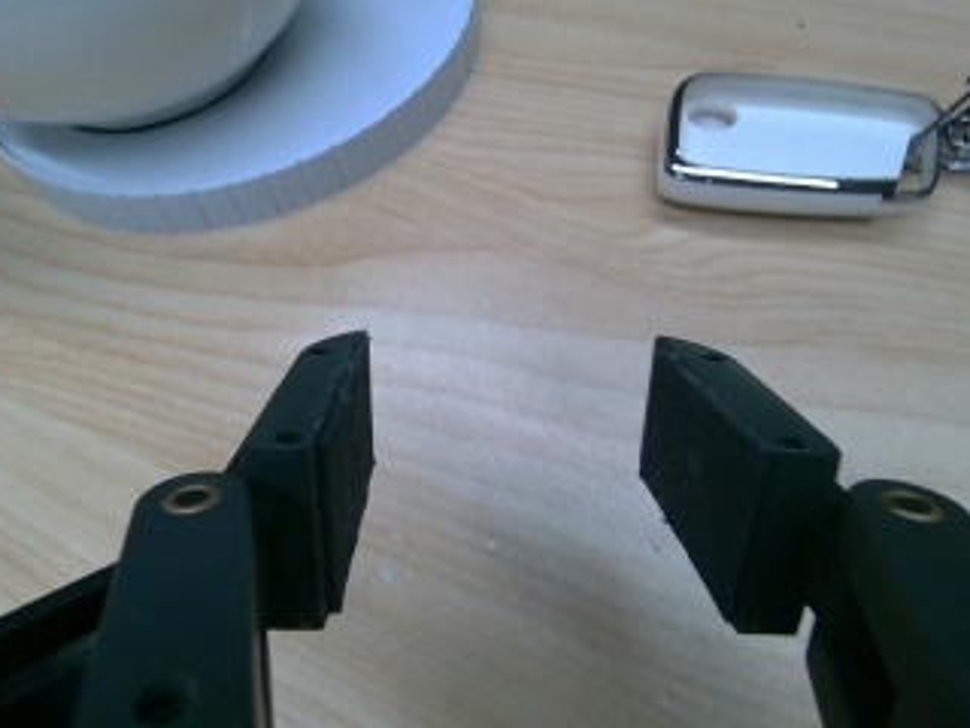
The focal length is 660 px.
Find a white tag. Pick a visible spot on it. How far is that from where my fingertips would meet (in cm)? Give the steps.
Where the fingertips would meet: at (508, 402), depth: about 11.2 cm
White tag: at (780, 144), depth: about 16.7 cm
Forward = object depth - fingertip depth = 16.7 - 11.2 = 5.5 cm
Right of the fingertips: about 7.4 cm
Down from the fingertips: about -6.2 cm
Distance = sqrt(forward^2 + right^2 + down^2) = sqrt(5.5^2 + 7.4^2 + (-6.2)^2) = 11.1 cm
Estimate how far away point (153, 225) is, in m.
0.188
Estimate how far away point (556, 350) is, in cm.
15.8
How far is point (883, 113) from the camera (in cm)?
16.9
